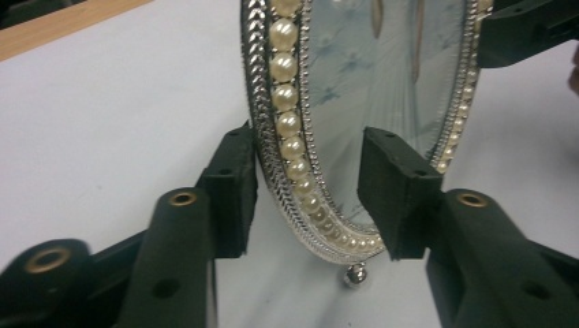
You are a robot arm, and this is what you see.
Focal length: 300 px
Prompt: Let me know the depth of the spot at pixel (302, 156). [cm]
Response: The spot at pixel (302, 156) sits about 8.7 centimeters away.

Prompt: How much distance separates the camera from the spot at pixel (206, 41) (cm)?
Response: Looks like 29.5 centimeters.

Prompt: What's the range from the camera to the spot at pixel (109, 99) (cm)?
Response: I'd say 22.6 centimeters.

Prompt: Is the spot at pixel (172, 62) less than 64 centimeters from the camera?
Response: Yes.

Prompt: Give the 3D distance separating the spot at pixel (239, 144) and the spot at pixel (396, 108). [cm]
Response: 7.4 centimeters

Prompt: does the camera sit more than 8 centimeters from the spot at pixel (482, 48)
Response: Yes.

